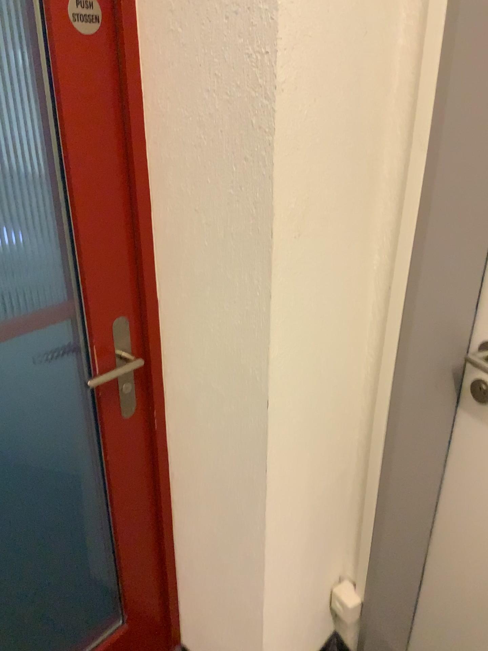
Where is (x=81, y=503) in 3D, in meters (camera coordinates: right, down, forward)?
(-0.62, 0.71, 2.07)

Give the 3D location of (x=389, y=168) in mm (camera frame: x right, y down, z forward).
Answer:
(273, -282, 1018)

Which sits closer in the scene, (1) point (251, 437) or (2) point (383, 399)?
(1) point (251, 437)

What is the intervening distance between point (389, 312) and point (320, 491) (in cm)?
43

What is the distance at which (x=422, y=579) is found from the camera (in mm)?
1374

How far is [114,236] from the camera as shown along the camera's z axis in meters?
1.01

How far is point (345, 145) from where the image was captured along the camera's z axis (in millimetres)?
903

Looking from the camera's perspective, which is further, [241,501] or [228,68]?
[241,501]

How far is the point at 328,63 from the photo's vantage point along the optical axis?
0.80 meters

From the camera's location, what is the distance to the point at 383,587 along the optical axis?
1333mm

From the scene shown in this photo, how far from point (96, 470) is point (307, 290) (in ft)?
2.38

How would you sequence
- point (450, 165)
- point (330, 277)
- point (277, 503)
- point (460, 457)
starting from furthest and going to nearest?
point (460, 457) → point (277, 503) → point (330, 277) → point (450, 165)

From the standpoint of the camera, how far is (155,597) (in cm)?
143

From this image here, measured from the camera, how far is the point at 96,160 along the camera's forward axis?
3.06 feet

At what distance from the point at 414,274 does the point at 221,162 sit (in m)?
0.40

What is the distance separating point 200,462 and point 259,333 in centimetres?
40

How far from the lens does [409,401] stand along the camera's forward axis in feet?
3.60

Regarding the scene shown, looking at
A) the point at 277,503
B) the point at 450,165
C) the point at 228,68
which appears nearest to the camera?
the point at 228,68

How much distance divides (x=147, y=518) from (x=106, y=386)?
40 centimetres

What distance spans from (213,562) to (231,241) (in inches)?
30.9

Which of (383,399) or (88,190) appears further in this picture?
(383,399)

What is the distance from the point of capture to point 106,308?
1040 mm

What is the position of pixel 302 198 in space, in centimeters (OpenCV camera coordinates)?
(9, -19, 86)
